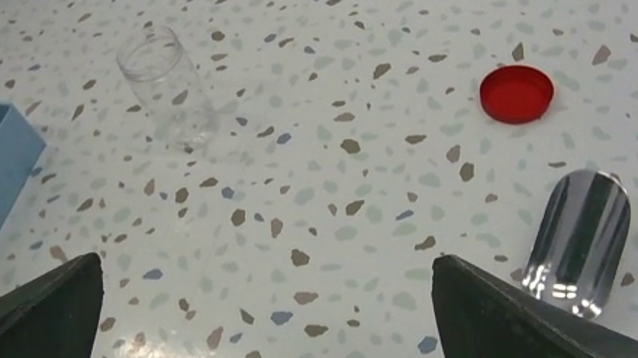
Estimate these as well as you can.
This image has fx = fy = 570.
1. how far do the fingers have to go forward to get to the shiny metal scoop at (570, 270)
13.8 cm from the fingertips.
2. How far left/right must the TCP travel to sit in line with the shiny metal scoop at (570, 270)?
Maybe 21.5 cm right.
